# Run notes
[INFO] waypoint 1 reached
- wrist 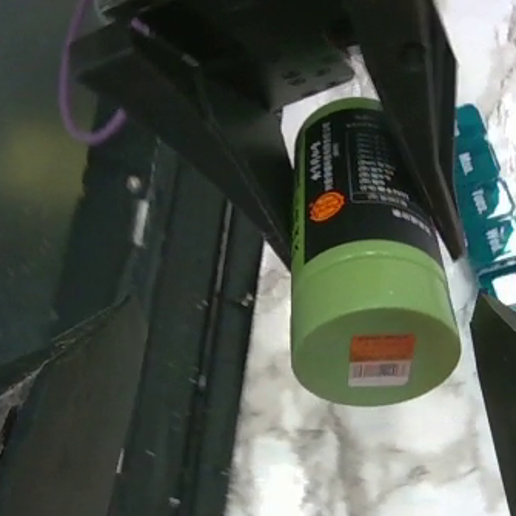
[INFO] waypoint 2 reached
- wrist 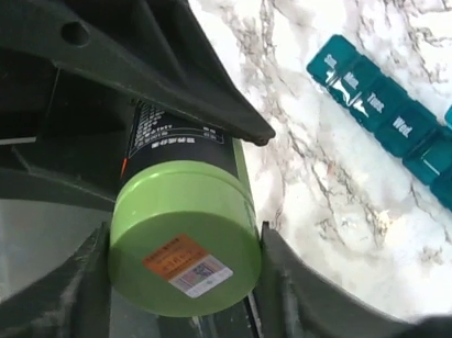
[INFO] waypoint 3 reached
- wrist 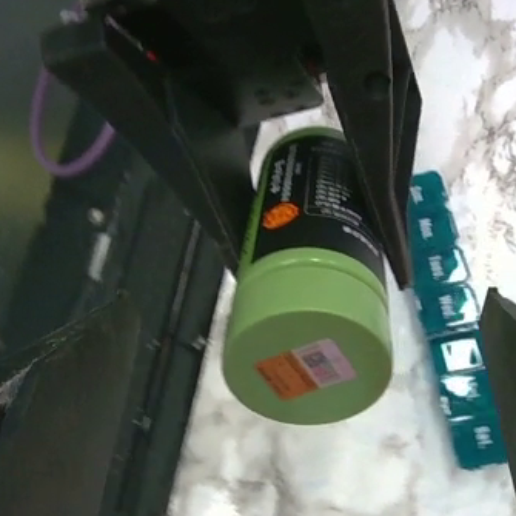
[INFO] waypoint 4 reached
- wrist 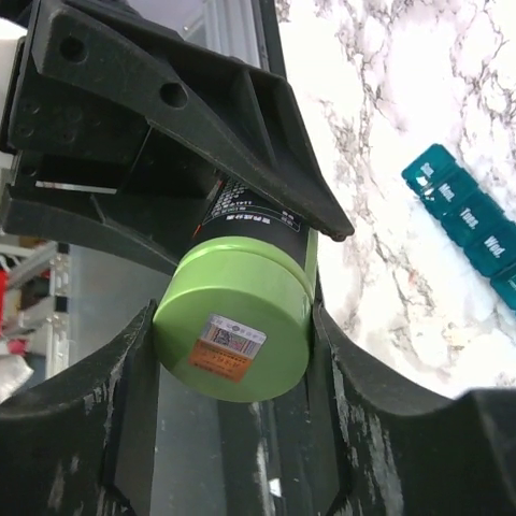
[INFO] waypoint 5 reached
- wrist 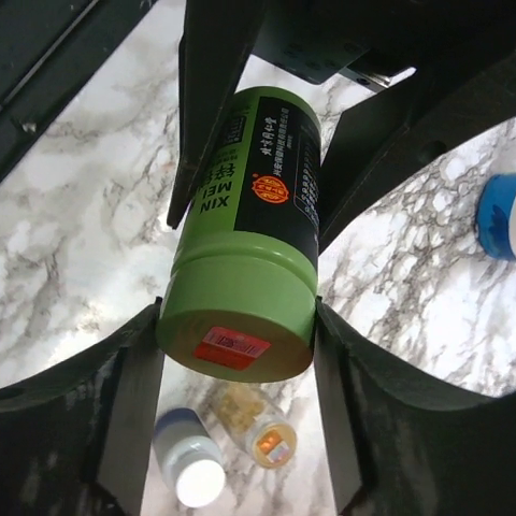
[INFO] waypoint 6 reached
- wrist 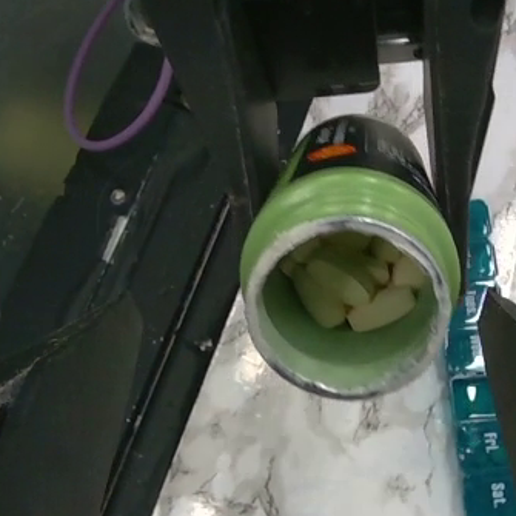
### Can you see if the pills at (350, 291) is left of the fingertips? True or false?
false

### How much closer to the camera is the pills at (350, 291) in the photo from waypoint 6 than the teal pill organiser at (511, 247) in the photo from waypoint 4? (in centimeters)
14.8 cm

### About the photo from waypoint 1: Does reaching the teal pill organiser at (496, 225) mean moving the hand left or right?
right

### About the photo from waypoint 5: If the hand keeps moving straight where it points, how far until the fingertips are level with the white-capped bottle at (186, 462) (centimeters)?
0.8 cm

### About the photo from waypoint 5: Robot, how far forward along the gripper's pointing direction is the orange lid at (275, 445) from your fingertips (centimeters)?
2.1 cm

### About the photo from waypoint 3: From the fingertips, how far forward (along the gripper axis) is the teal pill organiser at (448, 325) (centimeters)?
13.1 cm

